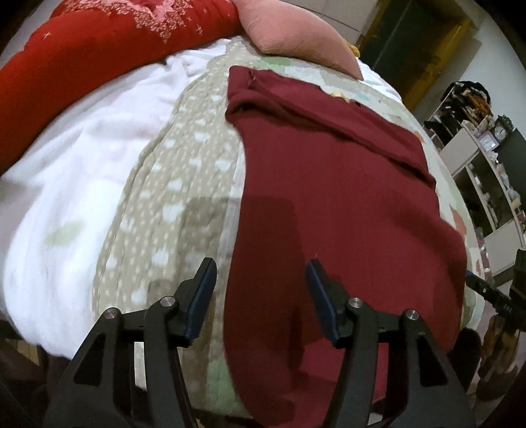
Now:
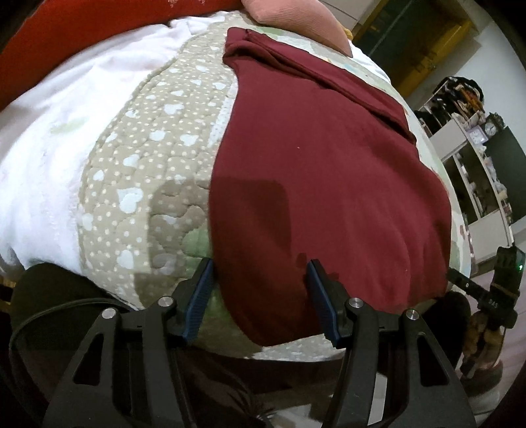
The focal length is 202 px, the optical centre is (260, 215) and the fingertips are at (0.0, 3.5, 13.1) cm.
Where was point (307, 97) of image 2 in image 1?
[323, 158]
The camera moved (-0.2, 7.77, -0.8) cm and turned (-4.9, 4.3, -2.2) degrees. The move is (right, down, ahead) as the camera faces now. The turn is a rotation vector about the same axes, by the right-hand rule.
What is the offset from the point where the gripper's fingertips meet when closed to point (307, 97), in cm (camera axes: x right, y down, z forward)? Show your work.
In image 1: (323, 158)
Lens distortion: too large to triangulate
Estimated depth ≈ 21.9 cm
Right of the camera ≈ 6.0 cm
Down from the camera ≈ -14.8 cm
From the fingertips = (right, down, depth) − fingertips = (6.0, -14.8, 21.9) − (0.0, 3.5, 13.1) = (6.0, -18.3, 8.8) cm
Between the fingers? no
